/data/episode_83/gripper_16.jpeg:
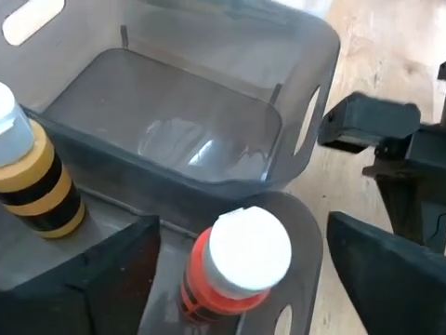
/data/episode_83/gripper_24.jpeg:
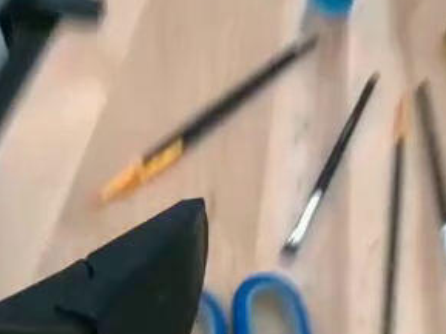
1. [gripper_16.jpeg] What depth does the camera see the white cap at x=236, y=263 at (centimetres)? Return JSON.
{"estimate_cm": 8.9}
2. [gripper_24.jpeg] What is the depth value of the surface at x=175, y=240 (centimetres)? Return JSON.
{"estimate_cm": 8.7}
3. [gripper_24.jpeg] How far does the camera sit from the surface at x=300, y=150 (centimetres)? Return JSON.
{"estimate_cm": 27.9}
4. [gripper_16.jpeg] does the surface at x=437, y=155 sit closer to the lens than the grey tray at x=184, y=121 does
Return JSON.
{"estimate": true}
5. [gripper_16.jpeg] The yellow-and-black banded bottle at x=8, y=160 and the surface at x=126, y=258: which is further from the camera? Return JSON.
{"estimate": "yellow-and-black banded bottle at x=8, y=160"}
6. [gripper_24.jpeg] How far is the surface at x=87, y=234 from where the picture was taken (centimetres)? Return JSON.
{"estimate_cm": 24.6}
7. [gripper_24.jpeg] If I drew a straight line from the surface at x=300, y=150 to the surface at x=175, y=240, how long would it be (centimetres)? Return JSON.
{"estimate_cm": 20.0}
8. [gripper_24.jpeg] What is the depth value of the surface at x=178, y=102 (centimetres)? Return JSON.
{"estimate_cm": 29.3}
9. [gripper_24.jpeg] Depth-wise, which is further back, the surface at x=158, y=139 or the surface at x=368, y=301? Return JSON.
{"estimate": "surface at x=158, y=139"}
